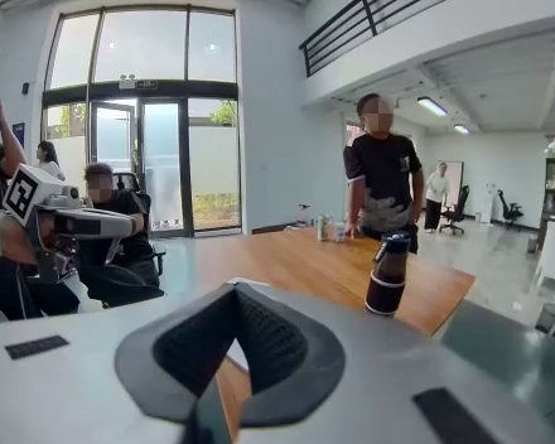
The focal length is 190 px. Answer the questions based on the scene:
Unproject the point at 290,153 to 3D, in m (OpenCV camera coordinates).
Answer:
(0.270, -1.246, 3.389)

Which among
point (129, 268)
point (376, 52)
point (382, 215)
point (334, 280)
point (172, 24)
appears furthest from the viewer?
point (172, 24)

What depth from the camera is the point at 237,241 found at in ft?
3.673

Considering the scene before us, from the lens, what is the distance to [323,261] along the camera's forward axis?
906mm

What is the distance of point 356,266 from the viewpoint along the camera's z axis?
850 millimetres

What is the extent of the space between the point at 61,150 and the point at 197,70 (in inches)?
111.44

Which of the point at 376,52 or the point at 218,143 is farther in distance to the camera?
the point at 218,143

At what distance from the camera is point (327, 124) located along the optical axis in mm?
3629

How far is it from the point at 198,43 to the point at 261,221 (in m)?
3.542

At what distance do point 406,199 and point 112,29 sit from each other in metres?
4.869

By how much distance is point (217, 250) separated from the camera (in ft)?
3.200

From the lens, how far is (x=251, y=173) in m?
3.157

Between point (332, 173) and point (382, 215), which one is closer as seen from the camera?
point (382, 215)

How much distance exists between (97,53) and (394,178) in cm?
454.4

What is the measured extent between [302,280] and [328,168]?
3515 millimetres

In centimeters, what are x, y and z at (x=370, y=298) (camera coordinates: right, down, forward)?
(25.0, 20.5, 50.0)

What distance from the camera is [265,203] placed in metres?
3.402

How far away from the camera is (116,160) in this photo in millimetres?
2305

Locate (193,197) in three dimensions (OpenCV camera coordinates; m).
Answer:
(-1.453, -0.410, 3.095)

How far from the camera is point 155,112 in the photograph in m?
2.410

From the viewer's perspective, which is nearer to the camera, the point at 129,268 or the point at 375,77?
the point at 129,268

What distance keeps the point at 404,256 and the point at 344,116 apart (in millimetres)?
4271

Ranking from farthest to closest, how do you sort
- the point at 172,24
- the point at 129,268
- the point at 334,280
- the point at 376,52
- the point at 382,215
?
the point at 172,24 → the point at 376,52 → the point at 382,215 → the point at 129,268 → the point at 334,280
